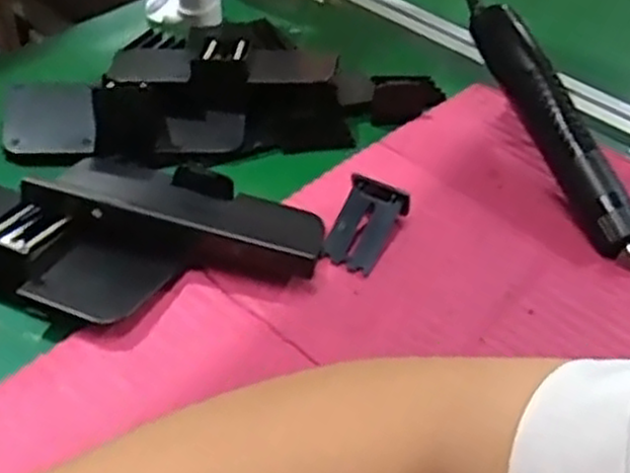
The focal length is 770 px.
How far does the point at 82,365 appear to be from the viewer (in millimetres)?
400

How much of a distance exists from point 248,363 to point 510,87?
0.878 ft

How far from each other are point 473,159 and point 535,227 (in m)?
0.075

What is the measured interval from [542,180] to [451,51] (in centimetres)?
19.4

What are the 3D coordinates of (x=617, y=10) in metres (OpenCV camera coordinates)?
(0.496, -0.371, 1.227)

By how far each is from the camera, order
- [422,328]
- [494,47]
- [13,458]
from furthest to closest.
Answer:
[494,47] > [422,328] > [13,458]

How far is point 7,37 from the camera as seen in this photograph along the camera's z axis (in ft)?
4.087

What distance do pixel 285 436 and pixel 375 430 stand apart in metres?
0.034

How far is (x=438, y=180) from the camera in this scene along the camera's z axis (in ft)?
1.709

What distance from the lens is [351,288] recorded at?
44.7cm

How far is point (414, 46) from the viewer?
2.249 ft

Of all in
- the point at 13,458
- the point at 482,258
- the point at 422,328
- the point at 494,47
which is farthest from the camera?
the point at 494,47

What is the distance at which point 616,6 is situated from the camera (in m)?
1.219

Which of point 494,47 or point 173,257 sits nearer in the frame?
point 173,257

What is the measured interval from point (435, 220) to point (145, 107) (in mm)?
210

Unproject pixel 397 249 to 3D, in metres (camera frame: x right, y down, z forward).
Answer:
(0.052, 0.008, 0.475)

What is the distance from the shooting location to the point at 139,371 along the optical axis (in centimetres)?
40.1

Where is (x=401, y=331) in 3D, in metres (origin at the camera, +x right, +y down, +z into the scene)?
(0.049, 0.053, 0.428)

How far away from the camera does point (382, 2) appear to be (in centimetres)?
72.3

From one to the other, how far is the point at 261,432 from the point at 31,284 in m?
0.187

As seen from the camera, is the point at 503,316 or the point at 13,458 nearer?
the point at 13,458

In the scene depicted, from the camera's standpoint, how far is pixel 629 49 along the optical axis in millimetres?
1260
